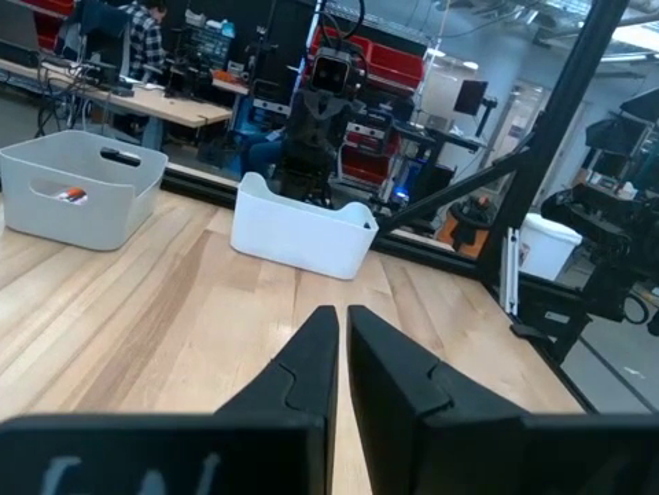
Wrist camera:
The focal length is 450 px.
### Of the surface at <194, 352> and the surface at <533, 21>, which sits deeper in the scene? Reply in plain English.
For the surface at <194, 352> versus the surface at <533, 21>, the deeper object is the surface at <533, 21>.

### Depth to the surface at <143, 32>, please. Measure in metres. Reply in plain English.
The range from the camera to the surface at <143, 32> is 3.1 meters.

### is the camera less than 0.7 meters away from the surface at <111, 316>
yes

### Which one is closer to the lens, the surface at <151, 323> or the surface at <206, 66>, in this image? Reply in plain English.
Depth-wise, of the surface at <151, 323> and the surface at <206, 66>, the nearer is the surface at <151, 323>.

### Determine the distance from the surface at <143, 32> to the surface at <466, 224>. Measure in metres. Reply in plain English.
The estimated distance from the surface at <466, 224> to the surface at <143, 32> is 2.9 meters.

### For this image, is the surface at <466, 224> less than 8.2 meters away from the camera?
yes

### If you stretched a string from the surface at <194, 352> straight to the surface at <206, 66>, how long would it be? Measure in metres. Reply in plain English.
Between the surface at <194, 352> and the surface at <206, 66>, the distance is 3.4 meters.

